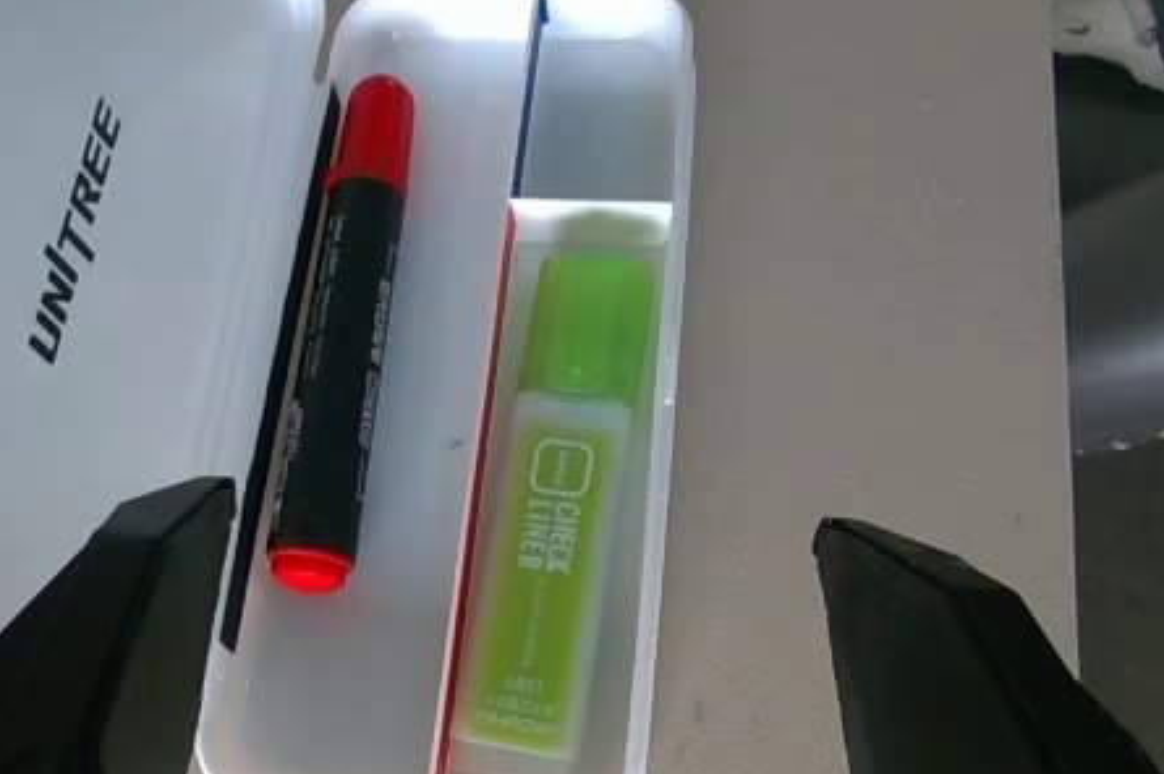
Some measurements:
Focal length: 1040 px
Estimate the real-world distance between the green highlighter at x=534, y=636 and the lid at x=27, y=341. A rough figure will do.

I'd say 11cm.

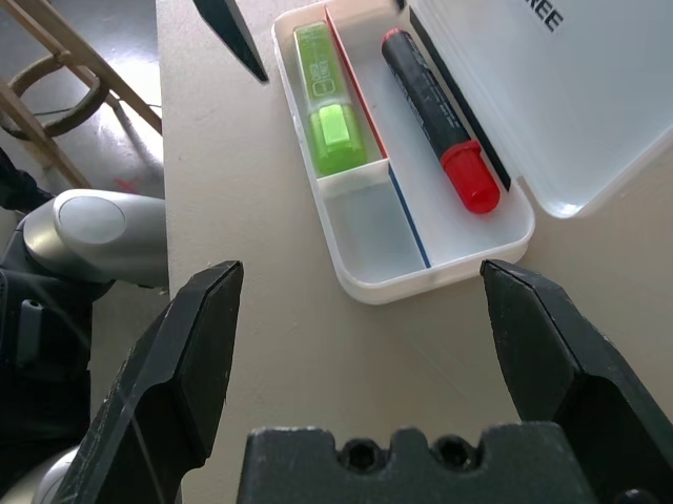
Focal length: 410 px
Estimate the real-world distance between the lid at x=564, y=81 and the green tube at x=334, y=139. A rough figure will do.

I'd say 10cm.

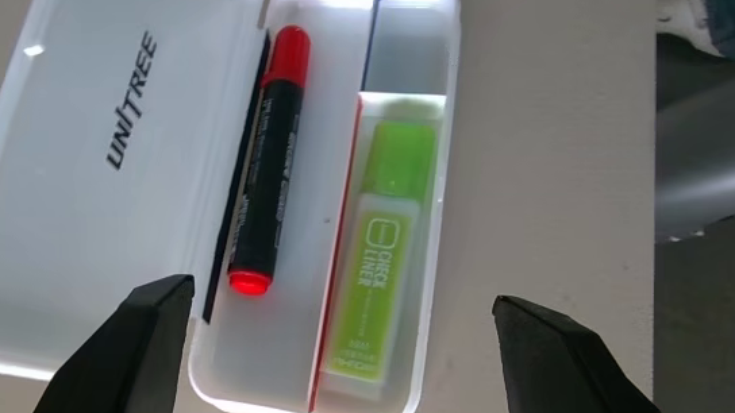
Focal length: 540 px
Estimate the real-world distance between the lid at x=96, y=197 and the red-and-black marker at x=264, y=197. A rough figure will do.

I'd say 7cm.

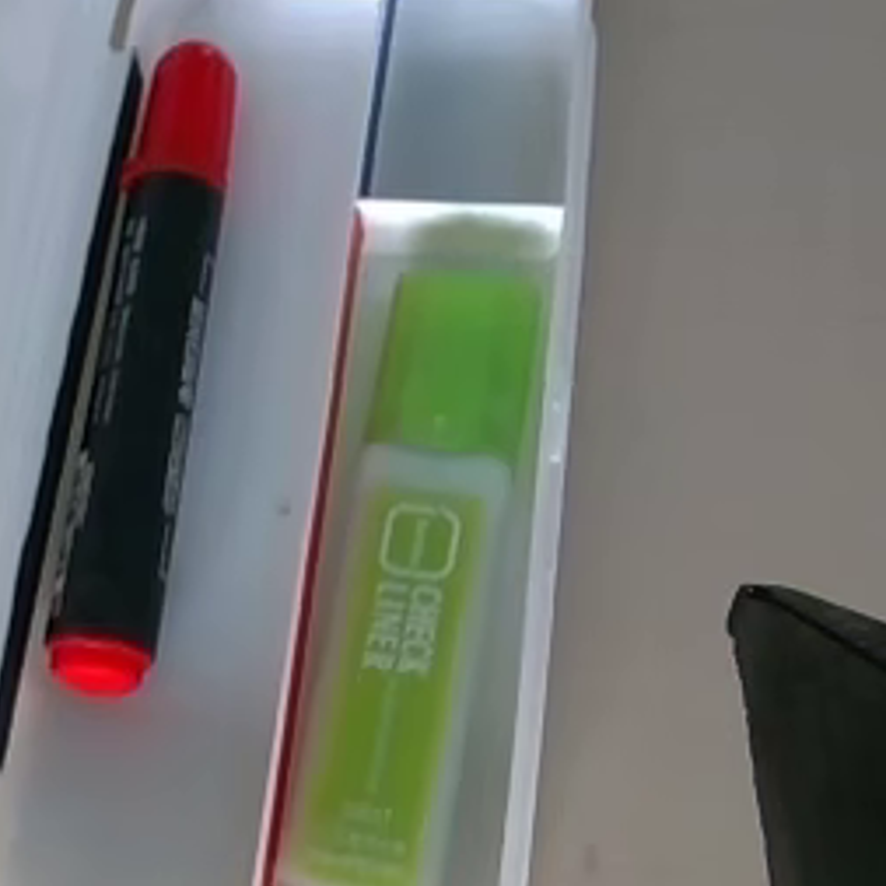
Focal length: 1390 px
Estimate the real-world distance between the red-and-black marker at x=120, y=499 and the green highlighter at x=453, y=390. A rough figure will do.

I'd say 6cm.

